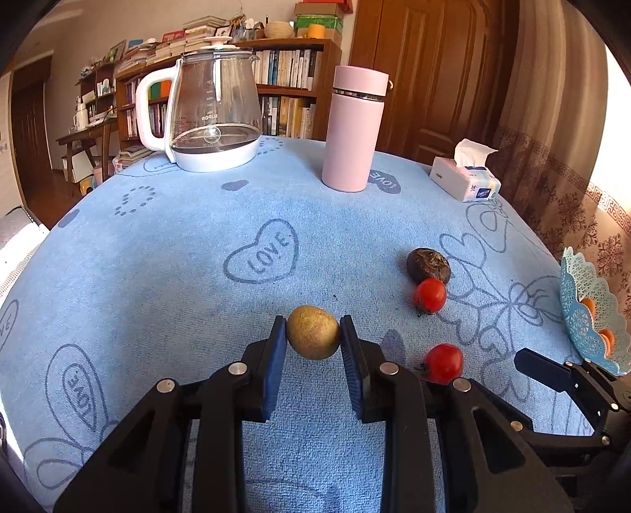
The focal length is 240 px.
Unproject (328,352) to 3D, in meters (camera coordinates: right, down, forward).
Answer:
(0.007, 0.043, 0.108)

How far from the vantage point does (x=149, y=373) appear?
4.32 inches

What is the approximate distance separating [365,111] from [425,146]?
3.488 feet

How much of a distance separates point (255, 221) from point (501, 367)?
0.257 meters

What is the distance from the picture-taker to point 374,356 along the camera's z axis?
87 mm

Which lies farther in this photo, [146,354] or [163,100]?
[163,100]

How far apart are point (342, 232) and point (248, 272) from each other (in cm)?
10.0

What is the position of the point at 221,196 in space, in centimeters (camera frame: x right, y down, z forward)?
(-10.2, -7.2, 25.3)

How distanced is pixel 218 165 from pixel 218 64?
0.499 ft

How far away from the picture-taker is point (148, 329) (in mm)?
131

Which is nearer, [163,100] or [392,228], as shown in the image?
[392,228]

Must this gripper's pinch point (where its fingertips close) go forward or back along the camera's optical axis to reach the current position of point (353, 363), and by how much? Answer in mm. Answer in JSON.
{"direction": "back", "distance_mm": 47}

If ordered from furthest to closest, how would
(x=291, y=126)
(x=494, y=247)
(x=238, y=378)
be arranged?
(x=291, y=126)
(x=494, y=247)
(x=238, y=378)

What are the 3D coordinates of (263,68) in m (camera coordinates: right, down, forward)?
(-0.241, -0.928, 0.888)

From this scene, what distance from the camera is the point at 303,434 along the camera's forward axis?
10.4 centimetres

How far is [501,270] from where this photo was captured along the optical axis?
22.5cm

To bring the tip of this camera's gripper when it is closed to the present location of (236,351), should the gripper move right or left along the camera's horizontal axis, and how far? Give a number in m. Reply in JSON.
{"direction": "left", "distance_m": 0.046}

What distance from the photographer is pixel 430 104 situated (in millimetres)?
918

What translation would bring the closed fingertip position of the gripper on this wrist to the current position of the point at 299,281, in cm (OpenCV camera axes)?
(-1.0, -1.9, 5.3)

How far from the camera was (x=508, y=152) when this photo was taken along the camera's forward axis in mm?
670

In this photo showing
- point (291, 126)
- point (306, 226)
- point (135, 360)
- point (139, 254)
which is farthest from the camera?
point (291, 126)

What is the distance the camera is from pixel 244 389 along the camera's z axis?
0.070 m

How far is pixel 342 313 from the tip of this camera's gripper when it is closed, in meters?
0.041

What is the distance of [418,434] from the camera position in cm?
4.7

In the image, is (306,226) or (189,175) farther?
(189,175)

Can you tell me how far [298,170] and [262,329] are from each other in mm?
252

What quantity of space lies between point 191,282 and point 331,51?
1.088 meters
